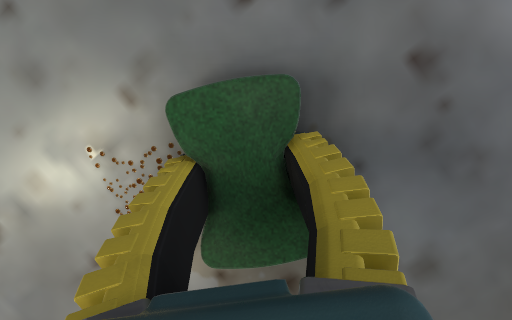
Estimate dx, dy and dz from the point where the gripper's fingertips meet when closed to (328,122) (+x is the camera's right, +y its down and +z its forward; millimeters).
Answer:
(47, -27, 9)

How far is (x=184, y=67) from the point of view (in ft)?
0.48

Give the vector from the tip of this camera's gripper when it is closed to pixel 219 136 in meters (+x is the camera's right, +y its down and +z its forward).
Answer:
(-0.012, -0.016, -0.018)

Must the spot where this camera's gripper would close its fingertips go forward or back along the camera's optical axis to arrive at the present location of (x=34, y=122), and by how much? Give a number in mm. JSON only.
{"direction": "forward", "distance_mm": 19}

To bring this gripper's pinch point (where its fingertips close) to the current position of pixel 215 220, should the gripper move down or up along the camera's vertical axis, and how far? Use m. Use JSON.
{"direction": "down", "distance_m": 0.026}

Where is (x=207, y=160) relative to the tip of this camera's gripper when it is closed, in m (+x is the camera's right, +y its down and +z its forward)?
(-0.019, -0.005, -0.014)

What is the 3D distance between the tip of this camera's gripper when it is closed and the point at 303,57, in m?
0.07

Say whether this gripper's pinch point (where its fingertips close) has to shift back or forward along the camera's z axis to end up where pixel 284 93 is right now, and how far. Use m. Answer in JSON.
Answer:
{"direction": "back", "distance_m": 0.024}

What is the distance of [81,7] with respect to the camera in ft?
0.47

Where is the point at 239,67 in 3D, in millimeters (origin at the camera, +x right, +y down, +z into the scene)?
(-9, -53, 146)

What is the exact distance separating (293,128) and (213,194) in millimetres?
52

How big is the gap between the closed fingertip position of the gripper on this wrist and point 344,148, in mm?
60

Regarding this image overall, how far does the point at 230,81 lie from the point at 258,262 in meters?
0.09

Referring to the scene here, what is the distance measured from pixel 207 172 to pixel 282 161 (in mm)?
38

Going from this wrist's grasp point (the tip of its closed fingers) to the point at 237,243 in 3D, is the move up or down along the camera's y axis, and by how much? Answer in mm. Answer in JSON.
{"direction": "down", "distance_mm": 38}

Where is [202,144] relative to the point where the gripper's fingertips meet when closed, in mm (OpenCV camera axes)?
(-21, -13, -16)

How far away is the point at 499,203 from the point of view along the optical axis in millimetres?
153

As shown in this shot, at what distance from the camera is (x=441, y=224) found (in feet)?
0.52

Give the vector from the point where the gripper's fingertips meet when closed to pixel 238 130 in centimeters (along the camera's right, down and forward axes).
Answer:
(-0.3, -1.9, -2.0)

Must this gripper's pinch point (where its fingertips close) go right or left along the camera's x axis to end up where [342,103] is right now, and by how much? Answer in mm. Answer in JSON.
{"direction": "right", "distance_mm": 55}
